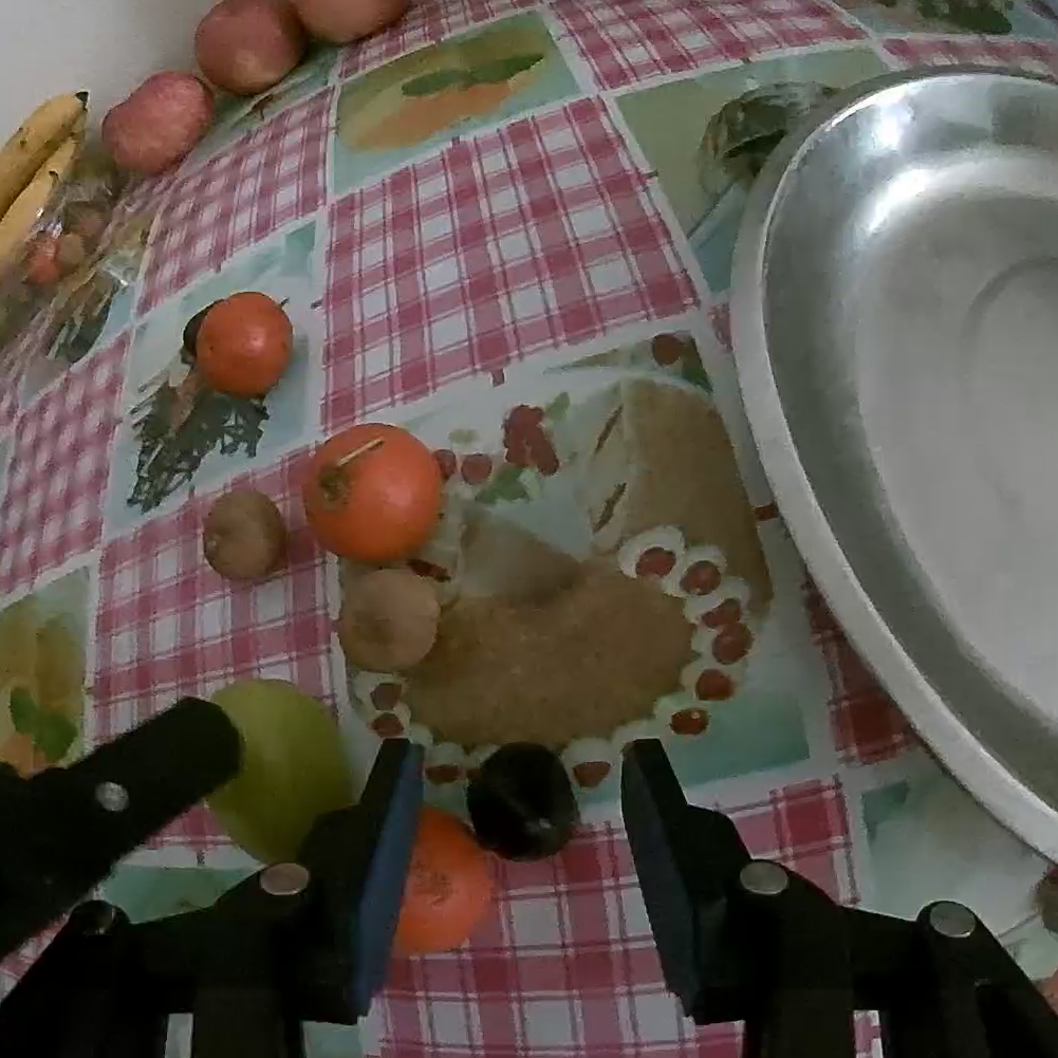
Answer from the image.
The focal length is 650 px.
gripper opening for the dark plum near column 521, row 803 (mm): 23
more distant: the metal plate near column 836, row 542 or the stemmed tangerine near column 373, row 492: stemmed tangerine
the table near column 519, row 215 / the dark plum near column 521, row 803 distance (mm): 183
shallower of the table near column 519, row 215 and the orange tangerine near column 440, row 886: orange tangerine
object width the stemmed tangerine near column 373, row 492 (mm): 36
